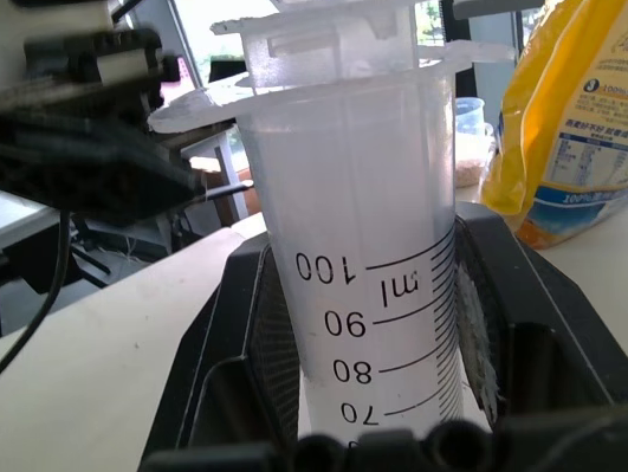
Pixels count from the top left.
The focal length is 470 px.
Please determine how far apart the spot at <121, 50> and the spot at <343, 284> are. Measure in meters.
0.115
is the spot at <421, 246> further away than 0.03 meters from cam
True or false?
True
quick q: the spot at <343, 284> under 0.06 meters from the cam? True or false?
False
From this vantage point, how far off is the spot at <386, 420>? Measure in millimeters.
86
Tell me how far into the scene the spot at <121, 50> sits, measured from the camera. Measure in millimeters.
143
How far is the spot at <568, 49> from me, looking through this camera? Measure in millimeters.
297
